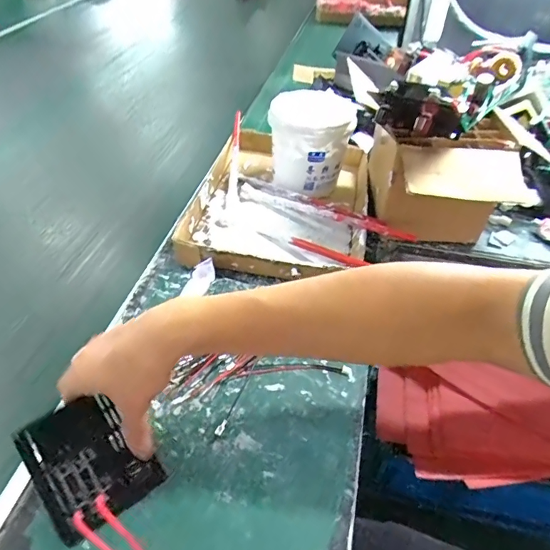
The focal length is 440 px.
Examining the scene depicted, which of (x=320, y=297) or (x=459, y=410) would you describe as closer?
(x=320, y=297)

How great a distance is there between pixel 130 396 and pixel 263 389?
0.149 m

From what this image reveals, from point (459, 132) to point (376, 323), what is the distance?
1.033ft

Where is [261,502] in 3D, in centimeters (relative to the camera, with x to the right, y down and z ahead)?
(-1.1, 19.0, 36.8)

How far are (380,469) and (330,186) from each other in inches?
20.87

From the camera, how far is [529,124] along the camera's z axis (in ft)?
2.043

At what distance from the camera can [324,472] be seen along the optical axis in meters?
0.387

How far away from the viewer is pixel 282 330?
32.0 cm

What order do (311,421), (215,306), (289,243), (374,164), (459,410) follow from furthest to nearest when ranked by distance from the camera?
(459,410), (374,164), (289,243), (311,421), (215,306)

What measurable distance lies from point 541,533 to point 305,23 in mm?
1920

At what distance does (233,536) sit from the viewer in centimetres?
35.2

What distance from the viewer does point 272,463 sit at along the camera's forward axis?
39.0 cm

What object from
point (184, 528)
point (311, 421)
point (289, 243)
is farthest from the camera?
point (289, 243)

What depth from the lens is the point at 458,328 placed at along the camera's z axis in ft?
1.028

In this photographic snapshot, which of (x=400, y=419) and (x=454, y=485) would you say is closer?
(x=454, y=485)

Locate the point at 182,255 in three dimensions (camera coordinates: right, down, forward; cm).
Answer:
(-11.7, -2.5, 55.6)

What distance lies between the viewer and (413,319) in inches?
12.59

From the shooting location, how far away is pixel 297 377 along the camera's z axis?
0.448m

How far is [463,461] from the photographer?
0.826 metres

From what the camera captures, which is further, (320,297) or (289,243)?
(289,243)

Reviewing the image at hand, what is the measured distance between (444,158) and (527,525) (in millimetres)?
653

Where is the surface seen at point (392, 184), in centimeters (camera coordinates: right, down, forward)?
(14.5, -11.0, 54.0)

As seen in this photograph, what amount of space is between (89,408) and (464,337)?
312mm
